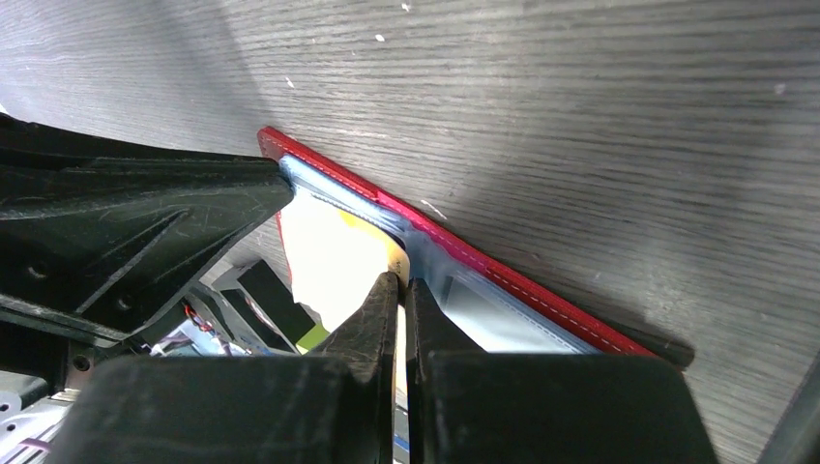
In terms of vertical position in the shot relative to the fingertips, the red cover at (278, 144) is further up.
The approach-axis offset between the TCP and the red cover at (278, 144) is 4.4 centimetres.
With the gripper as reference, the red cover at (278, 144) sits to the left.
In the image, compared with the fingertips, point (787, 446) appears lower.
